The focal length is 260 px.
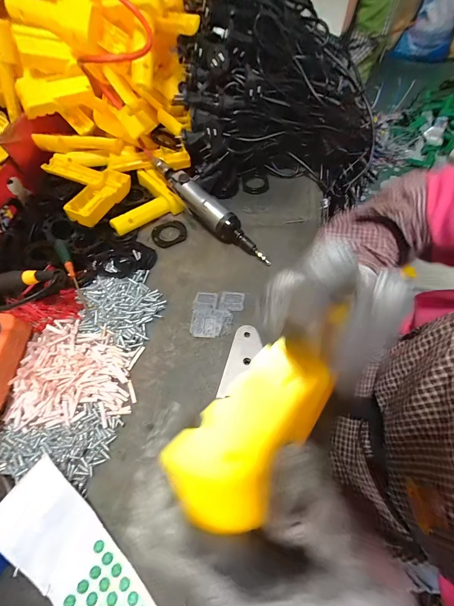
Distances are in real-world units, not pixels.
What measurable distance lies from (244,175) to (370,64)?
0.855m

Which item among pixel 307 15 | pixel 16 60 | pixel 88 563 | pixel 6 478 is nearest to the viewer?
pixel 88 563

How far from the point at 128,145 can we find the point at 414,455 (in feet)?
2.040

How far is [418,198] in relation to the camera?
29.6cm

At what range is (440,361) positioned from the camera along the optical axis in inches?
9.64

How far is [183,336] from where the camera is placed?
35.5cm

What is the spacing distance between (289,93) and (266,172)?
12.1cm

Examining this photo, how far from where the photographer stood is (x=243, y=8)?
39.2 cm

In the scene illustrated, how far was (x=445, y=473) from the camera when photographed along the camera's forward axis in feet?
0.771

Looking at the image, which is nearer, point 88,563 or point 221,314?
point 88,563

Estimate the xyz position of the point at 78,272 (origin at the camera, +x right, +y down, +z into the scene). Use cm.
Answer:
(-21.9, -4.5, 39.0)

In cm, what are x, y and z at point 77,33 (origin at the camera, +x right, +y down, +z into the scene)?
(-22.4, -40.3, 39.4)

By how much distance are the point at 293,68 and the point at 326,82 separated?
0.217 feet

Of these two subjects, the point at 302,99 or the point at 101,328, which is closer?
the point at 101,328

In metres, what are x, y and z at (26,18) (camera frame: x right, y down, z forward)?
(-0.306, -0.435, 0.403)

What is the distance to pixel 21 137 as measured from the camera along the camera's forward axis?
1.466 feet

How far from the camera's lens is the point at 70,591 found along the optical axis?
234mm

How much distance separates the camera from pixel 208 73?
0.414 metres

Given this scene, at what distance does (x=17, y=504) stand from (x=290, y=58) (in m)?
0.689

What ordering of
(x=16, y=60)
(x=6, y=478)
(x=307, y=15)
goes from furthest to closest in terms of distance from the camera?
(x=307, y=15) > (x=16, y=60) > (x=6, y=478)

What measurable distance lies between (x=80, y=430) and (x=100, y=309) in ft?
0.487

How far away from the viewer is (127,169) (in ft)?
1.574

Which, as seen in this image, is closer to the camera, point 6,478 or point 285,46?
point 6,478
